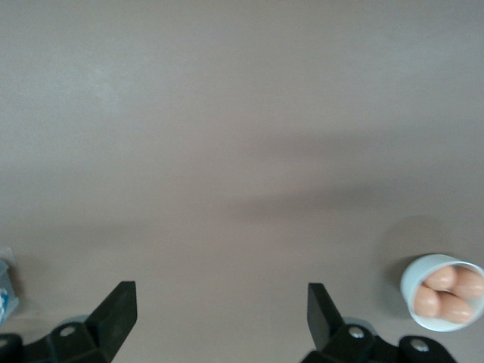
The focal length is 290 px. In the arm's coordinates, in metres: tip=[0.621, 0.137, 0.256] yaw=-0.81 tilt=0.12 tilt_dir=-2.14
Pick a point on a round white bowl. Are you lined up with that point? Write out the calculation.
Round white bowl: pixel (413, 276)
Going straight down, the gripper lands at: (229, 183)
Error right in the image ≈ 0.273 m
Error up in the image ≈ -0.144 m
Image right, in the arm's axes = (cos(yaw), sin(yaw)) = (cos(-0.81), sin(-0.81)) = (0.689, -0.724)
Image up, in the arm's axes = (-sin(yaw), cos(yaw)) = (0.724, 0.689)
Move = error right * image right + error up * image up = 0.273 * (0.689, -0.724) + (-0.144) * (0.724, 0.689) = (0.084, -0.297) m
Goal = tip + move = (0.621, 0.137) + (0.084, -0.297) = (0.705, -0.160) m
Length of the move = sqrt(0.084^2 + (-0.297)^2) = 0.309 m
Lined up (within 0.02 m)? 0.309 >= 0.02, so no
